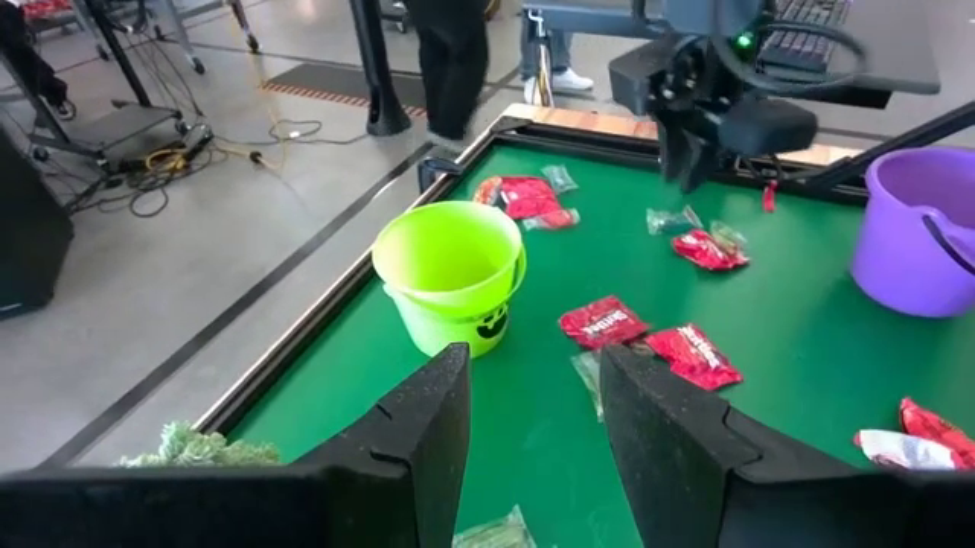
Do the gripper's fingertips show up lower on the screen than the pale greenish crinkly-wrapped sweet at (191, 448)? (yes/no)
No.
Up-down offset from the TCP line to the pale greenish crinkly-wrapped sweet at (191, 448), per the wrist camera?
Down 154 mm.
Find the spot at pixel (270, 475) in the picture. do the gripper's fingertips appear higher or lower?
Higher.
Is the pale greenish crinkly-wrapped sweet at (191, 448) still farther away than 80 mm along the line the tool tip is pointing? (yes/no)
Yes.
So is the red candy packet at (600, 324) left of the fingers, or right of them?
Right.
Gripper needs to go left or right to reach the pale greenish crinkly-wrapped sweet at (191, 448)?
Left.
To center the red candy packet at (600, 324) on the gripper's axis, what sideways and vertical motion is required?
Right 107 mm; down 175 mm.
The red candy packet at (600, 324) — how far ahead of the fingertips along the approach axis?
393 mm.
